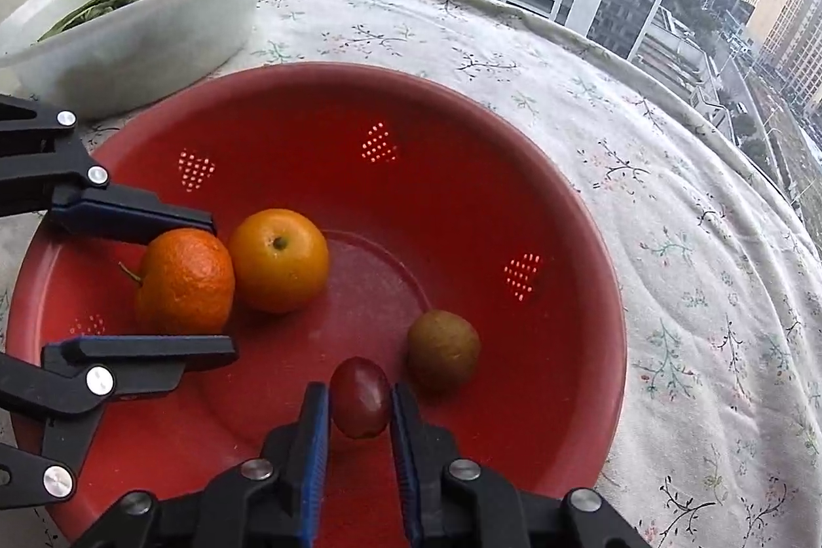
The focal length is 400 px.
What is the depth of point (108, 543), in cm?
5.2
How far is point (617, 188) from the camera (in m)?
0.208
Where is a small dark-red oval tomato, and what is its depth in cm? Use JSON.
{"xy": [359, 396], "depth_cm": 11.7}
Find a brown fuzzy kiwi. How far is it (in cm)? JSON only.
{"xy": [443, 351], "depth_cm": 13.5}
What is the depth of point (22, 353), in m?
0.093
